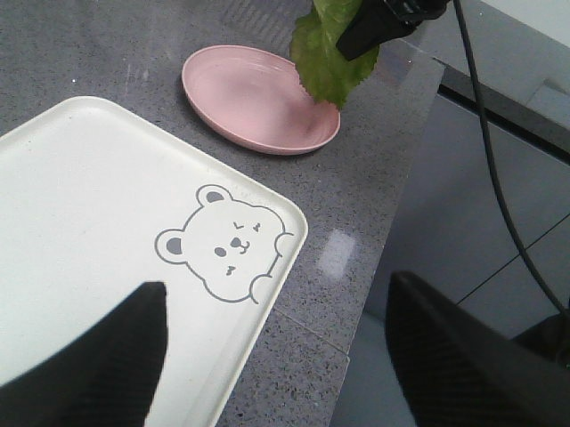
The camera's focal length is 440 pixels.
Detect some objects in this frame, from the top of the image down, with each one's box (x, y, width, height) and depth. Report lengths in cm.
1. pink plate: [182, 45, 158, 110]; 55.0 cm
2. white tray: [0, 97, 307, 330]; 37.3 cm

